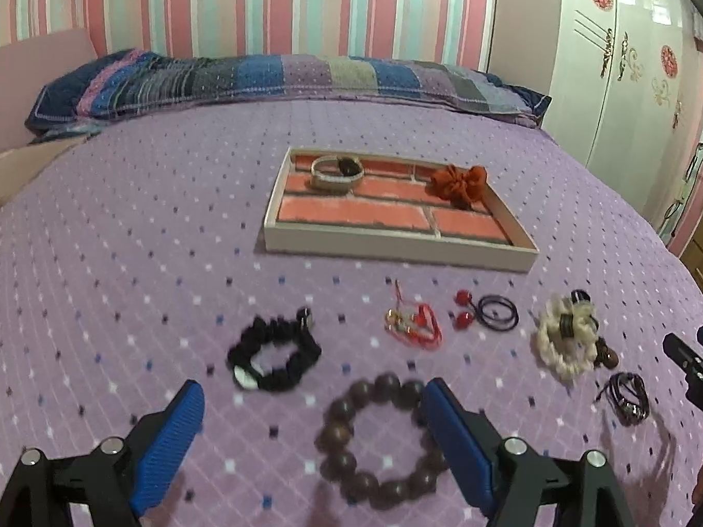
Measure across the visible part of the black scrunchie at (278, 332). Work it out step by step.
Physical size ≈ 5.8 cm
Edge pixels: (252, 323), (307, 370)
Apparent size = sqrt((307 - 252)^2 + (370 - 323)^2) = 72 px
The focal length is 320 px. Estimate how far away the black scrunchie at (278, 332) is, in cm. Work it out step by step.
Distance = focal length * physical size / apparent size = 320 * 5.8 / 72 = 25.8 cm
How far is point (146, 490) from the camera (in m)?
0.060
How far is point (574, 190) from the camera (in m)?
0.571
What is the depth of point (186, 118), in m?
0.821
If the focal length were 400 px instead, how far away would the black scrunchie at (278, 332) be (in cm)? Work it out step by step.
Distance = focal length * physical size / apparent size = 400 * 5.8 / 72 = 32.2 cm
